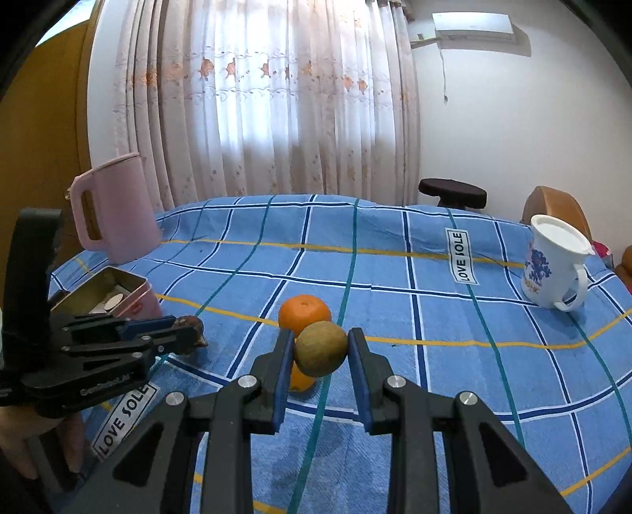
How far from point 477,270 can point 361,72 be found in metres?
1.783

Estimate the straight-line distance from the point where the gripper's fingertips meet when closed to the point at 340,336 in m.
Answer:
0.023

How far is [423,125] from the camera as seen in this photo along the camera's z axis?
193.5 cm

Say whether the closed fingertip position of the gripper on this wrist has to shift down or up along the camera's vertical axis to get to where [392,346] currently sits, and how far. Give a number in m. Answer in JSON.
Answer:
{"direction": "down", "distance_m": 0.028}

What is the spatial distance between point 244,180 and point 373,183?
3.721 feet

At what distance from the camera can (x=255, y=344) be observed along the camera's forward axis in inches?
8.19

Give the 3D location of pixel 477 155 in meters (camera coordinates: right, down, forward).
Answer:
(1.491, -1.100, 1.724)

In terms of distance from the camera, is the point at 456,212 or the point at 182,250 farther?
the point at 182,250

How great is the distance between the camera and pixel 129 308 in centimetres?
20.0

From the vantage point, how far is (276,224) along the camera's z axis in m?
0.392

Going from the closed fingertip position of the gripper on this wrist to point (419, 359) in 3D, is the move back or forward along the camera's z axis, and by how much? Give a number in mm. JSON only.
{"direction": "forward", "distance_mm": 52}

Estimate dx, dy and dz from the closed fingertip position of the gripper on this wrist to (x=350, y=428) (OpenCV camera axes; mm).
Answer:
(21, 68, 9)

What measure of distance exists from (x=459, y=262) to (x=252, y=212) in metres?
0.349

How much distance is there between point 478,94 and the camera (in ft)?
4.605

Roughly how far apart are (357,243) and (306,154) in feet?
3.823

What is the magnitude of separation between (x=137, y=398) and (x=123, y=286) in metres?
0.212

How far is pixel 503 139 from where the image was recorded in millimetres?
1458

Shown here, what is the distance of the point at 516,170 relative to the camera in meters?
1.503

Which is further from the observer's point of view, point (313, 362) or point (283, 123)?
point (283, 123)

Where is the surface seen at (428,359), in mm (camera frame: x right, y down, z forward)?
(91, 73, 178)

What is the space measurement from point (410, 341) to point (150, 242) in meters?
0.506

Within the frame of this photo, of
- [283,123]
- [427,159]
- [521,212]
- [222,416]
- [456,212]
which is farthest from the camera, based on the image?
[427,159]

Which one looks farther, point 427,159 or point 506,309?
point 427,159

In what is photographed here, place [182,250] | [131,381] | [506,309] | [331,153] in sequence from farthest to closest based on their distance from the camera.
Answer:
[331,153] → [182,250] → [506,309] → [131,381]

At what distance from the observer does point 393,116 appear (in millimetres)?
1657

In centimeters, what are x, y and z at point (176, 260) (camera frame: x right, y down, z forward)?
(-24.3, -2.0, 36.5)

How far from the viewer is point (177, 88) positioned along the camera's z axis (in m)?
0.698
